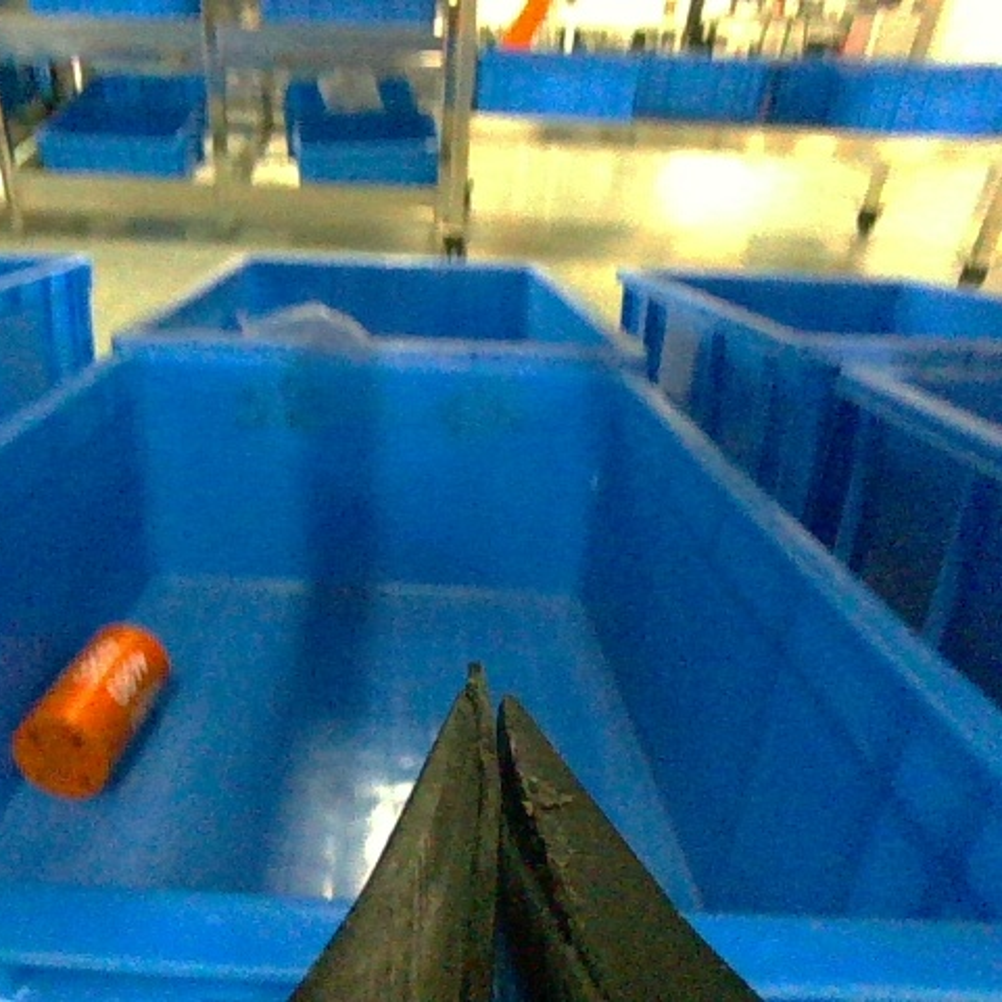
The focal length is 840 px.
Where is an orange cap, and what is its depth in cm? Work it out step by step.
Position in the image: (92, 712)
Edge pixels: (42, 788), (141, 626)
Apparent size = sqrt((141 - 42)**2 + (788 - 626)**2) = 190 px
Real size ~ 9.0 cm
Depth = focal length * real size / apparent size = 840 * 9.0 / 190 = 39.8 cm
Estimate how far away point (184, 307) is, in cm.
67.4
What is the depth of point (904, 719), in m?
0.206
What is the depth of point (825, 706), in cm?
24.1
